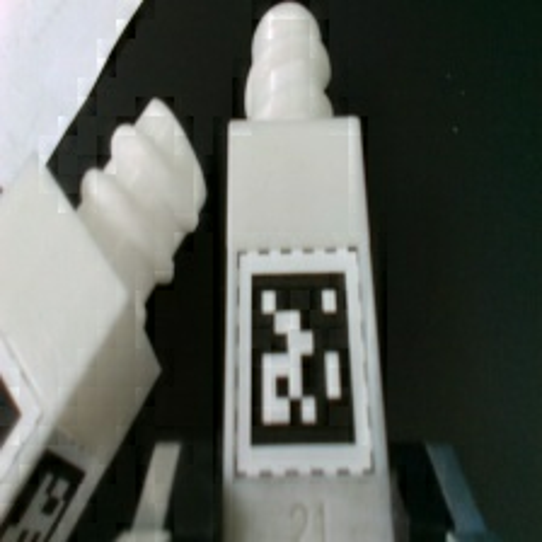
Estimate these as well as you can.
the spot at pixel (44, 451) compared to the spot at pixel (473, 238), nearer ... The spot at pixel (44, 451)
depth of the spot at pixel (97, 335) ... 73 millimeters
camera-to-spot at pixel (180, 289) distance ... 109 millimeters
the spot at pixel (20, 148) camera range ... 116 millimeters
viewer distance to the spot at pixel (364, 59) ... 134 millimeters
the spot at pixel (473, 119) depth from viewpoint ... 131 millimeters
